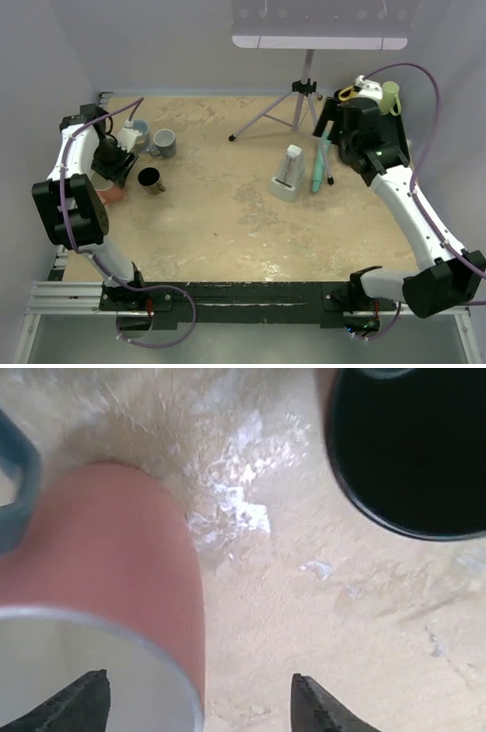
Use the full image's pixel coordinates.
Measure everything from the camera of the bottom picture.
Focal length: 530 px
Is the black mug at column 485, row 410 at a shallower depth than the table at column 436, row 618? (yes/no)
yes

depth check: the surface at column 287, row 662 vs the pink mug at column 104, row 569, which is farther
surface at column 287, row 662

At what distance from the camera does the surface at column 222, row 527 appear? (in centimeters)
23.1

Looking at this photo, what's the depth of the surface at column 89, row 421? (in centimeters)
20.3

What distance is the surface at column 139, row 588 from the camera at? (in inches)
5.6

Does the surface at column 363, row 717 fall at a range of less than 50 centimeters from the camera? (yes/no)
yes

